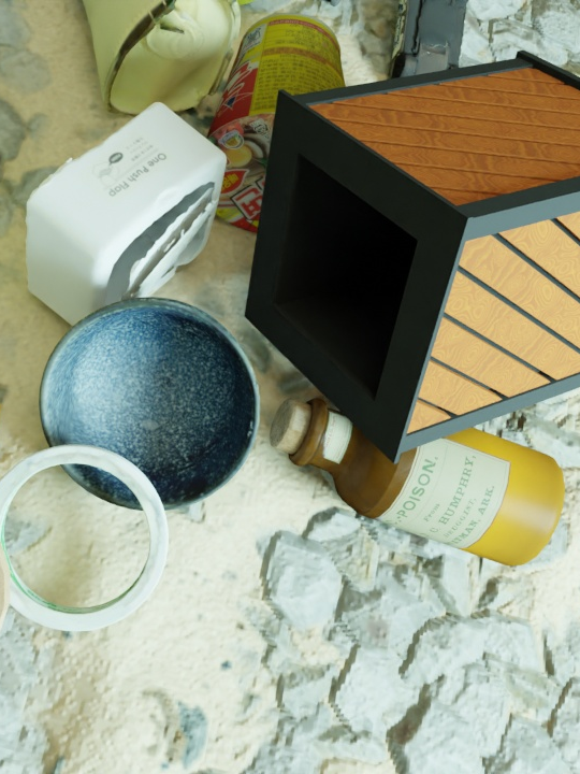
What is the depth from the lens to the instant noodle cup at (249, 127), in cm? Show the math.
Edge pixels: (330, 30), (217, 216)
Real size across the view ≈ 13.5 cm
Apparent size = √((330 − 217)² + (216 − 30)²) = 218 px
Focal length ≈ 990 px
Distance from the camera = focal length × real size ÷ apparent size = 990 × 13.5 ÷ 218 = 61.3 cm
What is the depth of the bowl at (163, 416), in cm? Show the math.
Edge pixels: (39, 403), (259, 403)
Real size across the view ≈ 11.8 cm
Apparent size = 259 − 39 = 220 px
Distance from the camera = focal length × real size ÷ apparent size = 990 × 11.8 ÷ 220 = 53.1 cm
